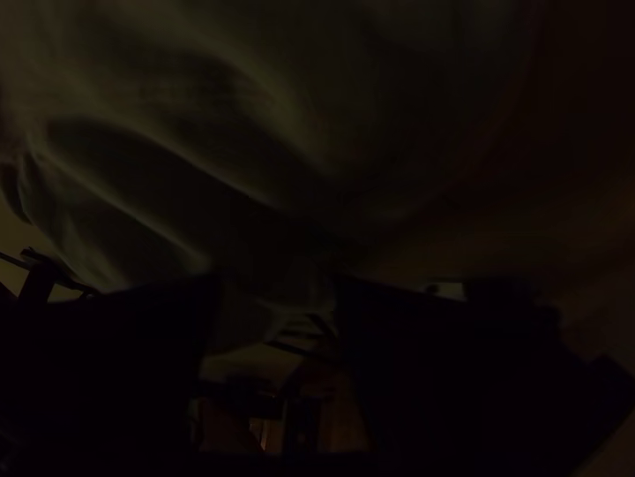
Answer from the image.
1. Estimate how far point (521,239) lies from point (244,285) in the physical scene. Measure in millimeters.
Straight line: 133 millimeters.
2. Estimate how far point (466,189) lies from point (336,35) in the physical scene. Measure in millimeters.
Straight line: 73 millimeters.
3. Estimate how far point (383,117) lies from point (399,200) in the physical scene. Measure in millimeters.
Straight line: 22 millimeters.
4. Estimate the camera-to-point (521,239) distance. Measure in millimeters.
Looks like 130 millimeters.
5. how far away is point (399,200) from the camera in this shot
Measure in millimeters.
Maybe 80 millimeters.
